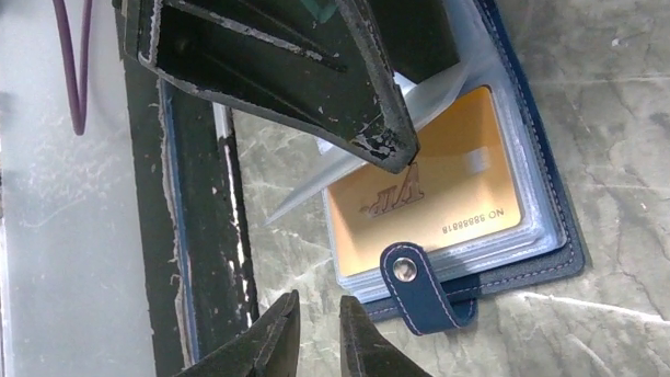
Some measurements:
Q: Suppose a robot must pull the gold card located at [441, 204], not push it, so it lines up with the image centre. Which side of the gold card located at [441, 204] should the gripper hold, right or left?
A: Left
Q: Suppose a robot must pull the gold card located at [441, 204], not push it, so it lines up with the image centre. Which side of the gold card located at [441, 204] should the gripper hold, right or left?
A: Left
